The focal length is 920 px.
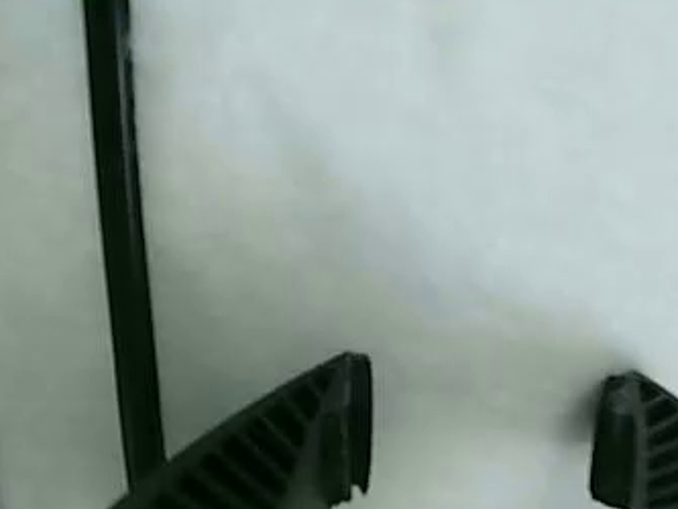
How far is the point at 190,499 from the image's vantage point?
0.10 m

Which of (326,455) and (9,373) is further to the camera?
(9,373)

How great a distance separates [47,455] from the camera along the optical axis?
15.3cm

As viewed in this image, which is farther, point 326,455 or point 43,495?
point 43,495

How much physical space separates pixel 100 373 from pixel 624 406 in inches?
3.14

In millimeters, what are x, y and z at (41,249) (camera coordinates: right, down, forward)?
(-44, -1, 141)

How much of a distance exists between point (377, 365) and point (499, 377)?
0.064 feet

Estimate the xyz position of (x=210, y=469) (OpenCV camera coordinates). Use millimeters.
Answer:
(-14, 24, 104)

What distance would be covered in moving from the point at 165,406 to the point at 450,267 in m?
0.05

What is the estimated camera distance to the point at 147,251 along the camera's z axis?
5.59 inches

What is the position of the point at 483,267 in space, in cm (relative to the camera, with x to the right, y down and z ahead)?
(2.2, 0.2, 13.7)

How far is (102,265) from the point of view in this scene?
0.14 metres

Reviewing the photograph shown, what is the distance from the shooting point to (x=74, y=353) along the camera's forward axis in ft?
0.48

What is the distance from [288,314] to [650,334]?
56mm

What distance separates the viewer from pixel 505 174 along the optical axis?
133mm

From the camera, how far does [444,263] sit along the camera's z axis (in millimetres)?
138

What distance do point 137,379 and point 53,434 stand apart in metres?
0.02

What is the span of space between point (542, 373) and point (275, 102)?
0.06 meters

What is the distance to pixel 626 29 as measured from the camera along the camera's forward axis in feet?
0.41

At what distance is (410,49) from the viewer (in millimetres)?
128
